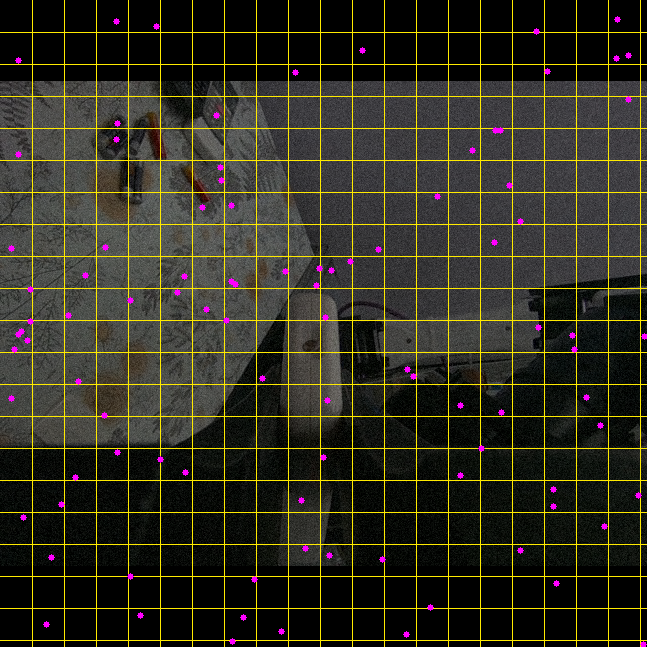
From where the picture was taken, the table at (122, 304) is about 0.33 m away.
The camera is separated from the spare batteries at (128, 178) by 0.34 m.
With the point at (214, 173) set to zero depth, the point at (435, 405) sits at -0.29 m.
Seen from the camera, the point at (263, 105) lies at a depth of 0.65 m.
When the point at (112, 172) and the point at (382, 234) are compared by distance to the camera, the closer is the point at (112, 172).
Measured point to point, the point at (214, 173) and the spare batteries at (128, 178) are 0.15 m apart.
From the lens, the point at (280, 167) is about 0.65 m away.
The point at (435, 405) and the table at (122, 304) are 0.27 m apart.
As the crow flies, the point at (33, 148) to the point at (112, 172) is 0.06 m.
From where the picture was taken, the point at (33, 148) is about 0.28 m away.
